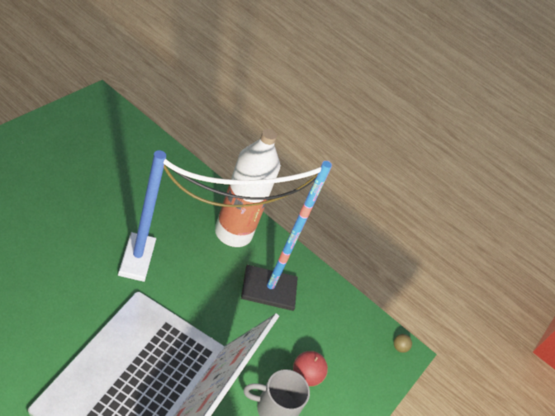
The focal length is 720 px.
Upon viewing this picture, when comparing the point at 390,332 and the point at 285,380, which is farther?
the point at 390,332

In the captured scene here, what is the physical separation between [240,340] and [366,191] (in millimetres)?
1524

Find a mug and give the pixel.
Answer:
(282, 392)

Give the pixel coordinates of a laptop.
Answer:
[149,367]

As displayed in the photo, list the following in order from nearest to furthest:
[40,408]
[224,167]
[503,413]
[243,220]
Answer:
[40,408] < [243,220] < [503,413] < [224,167]

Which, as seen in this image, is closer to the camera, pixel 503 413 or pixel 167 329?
pixel 167 329

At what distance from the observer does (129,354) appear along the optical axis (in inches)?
53.54

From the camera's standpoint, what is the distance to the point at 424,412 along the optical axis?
219.0 centimetres

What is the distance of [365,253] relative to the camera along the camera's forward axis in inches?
100.68

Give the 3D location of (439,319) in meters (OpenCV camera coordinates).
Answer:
(0.560, 0.386, 2.450)

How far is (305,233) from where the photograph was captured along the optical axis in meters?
2.544

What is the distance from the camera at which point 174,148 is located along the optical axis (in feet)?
5.787

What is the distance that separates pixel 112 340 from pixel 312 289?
17.93 inches

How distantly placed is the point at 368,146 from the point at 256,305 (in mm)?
1564

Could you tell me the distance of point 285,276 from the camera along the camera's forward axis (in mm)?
1578

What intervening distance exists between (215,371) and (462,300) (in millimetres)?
1451

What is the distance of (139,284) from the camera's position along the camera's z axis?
148.2 centimetres

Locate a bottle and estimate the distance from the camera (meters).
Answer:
(249,167), 1.445 meters

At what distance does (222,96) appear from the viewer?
9.535ft

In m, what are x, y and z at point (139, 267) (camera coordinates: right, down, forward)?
(-0.283, 0.122, 1.492)

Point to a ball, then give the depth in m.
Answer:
(402, 342), 1.520 m
